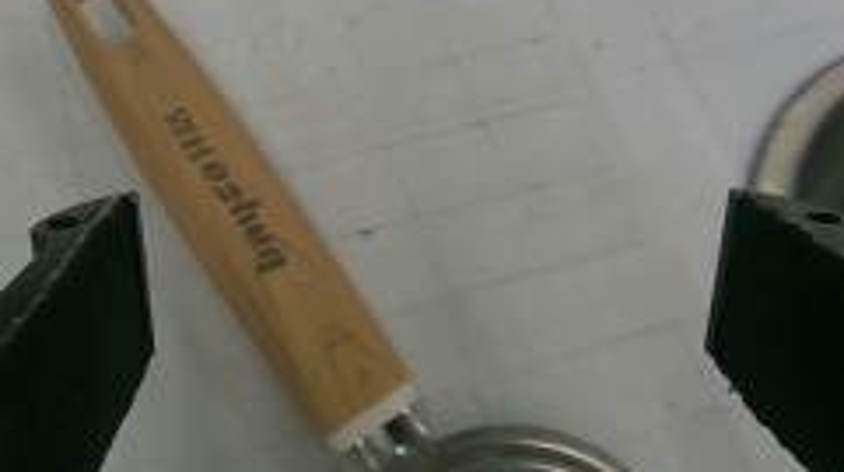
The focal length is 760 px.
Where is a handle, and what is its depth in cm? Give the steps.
Location: (229, 201)
Endpoints: (175, 219), (263, 161)
Span in pixels = √((263 − 175)² + (219 − 161)²) = 105 px
Actual span ≈ 2.0 cm
Distance = focal length × actual span / span in pixels = 760 × 2.0 / 105 = 14.5 cm
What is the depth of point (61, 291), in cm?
7.2
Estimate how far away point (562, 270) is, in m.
0.168
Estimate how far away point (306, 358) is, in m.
0.139
